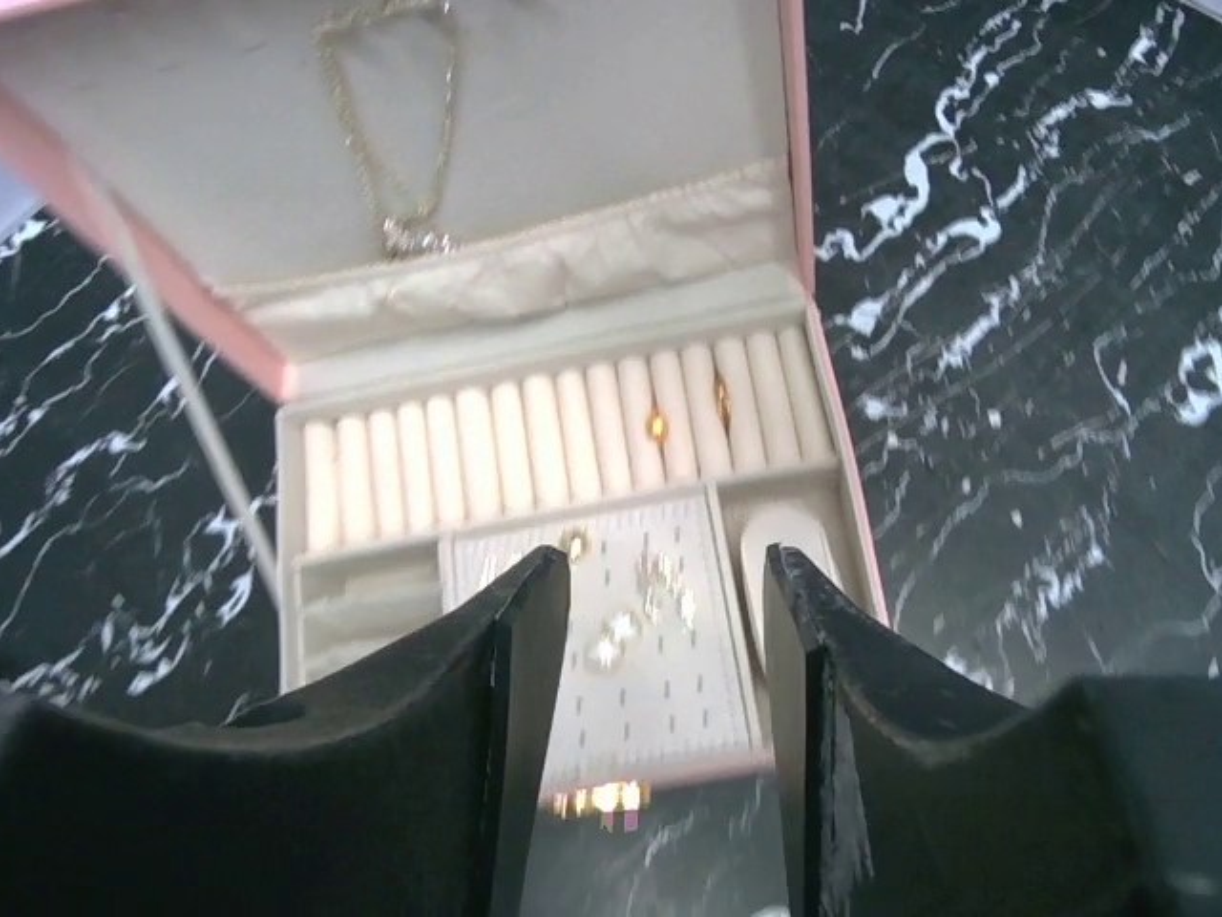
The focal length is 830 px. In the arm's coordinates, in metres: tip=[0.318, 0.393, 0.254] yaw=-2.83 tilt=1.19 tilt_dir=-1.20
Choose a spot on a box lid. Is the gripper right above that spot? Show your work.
Box lid: pixel (159, 96)
Where the gripper would land: (739, 651)
Offset right in the image ~ -0.153 m
Offset up in the image ~ 0.146 m
Image right, in the arm's axes = (cos(yaw), sin(yaw)) = (cos(-2.83), sin(-2.83)) = (-0.952, -0.307)
Image up, in the arm's axes = (-sin(yaw), cos(yaw)) = (0.307, -0.952)
Move = offset right * image right + offset up * image up = -0.153 * (-0.952, -0.307) + 0.146 * (0.307, -0.952) = (0.190, -0.092) m
Target = tip + move = (0.318, 0.393) + (0.190, -0.092) = (0.508, 0.301) m
Distance to move = sqrt(0.190**2 + (-0.092)**2) = 0.211 m
Lined up (within 0.02 m)? 0.211 >= 0.02, so no
